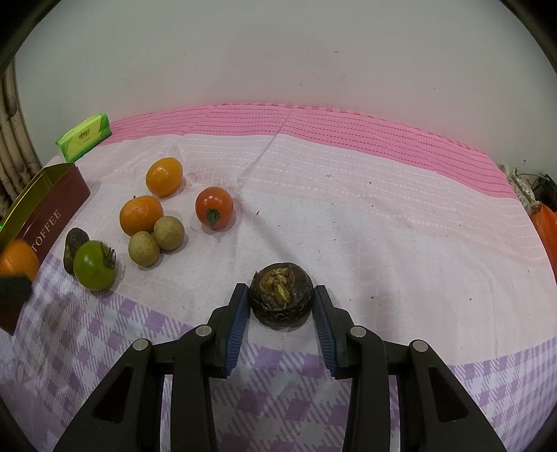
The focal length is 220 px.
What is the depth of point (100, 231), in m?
0.159
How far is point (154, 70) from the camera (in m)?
0.314
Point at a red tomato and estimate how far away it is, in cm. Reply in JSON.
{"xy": [213, 203], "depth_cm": 14.4}
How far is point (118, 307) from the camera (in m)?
0.114
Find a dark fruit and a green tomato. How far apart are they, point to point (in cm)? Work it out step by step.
Dark fruit: at (281, 291), depth ≈ 10.6 cm
Green tomato: at (95, 259), depth ≈ 10.8 cm
Difference in the image plane ≈ 12.9 cm
Depth difference = 10.8 - 10.6 = 0.2 cm
Total distance = √(difference in the image plane² + depth difference²) = √(12.9² + 0.2²) = 12.9 cm
